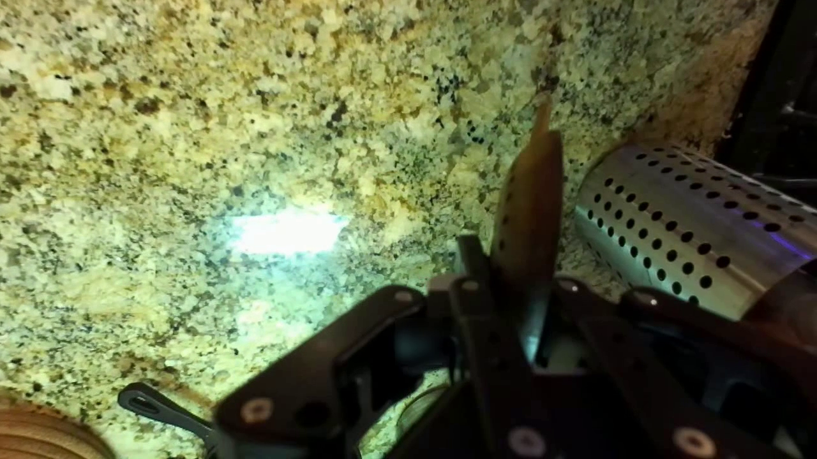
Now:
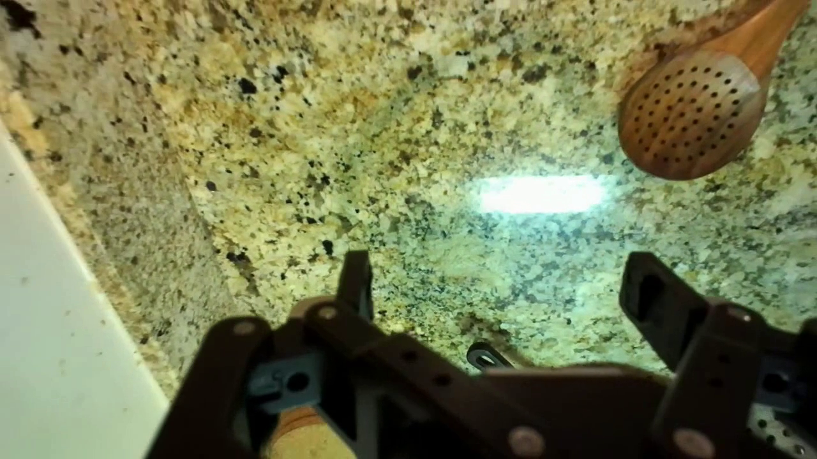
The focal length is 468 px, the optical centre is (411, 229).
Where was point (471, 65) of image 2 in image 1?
[75, 90]
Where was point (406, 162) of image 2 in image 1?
[15, 187]
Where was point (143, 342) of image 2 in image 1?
out of view
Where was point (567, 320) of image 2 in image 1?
[234, 350]
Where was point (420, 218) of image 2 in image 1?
[46, 249]
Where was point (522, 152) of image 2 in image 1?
[150, 181]
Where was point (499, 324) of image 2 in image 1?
[163, 361]
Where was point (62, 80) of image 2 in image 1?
out of view
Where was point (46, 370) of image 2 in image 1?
out of view
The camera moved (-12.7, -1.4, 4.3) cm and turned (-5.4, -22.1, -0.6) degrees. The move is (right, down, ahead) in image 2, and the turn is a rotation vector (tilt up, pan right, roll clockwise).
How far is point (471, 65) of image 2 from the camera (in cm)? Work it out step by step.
Same point in image 1: (75, 90)
Lens distortion: small
With the camera's turn undone = (75, 90) rotated by (5.4, 22.1, 0.6) degrees = (294, 66)
Parallax in x = 294 − 471 = -177 px
Pixels from centre = 294 − 411 = -117 px
Depth = (focal length × move right − pixels from centre × move ahead) / parallax = (468 × (-12.7) − (-117) × 4.3) / (-177) = (-5943.6 − (-503.1)) / (-177) = -5440.5 / (-177) = 30.7 cm
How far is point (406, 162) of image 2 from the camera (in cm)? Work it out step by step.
Same point in image 1: (15, 187)
Lens distortion: small
With the camera's turn undone = (15, 187) rotated by (5.4, 22.1, 0.6) degrees = (256, 152)
Parallax in x = 256 − 406 = -150 px
Pixels from centre = 256 − 411 = -155 px
Depth = (focal length × move right − pixels from centre × move ahead) / parallax = (468 × (-12.7) − (-155) × 4.3) / (-150) = (-5943.6 − (-666.5)) / (-150) = -5277.1 / (-150) = 35.2 cm
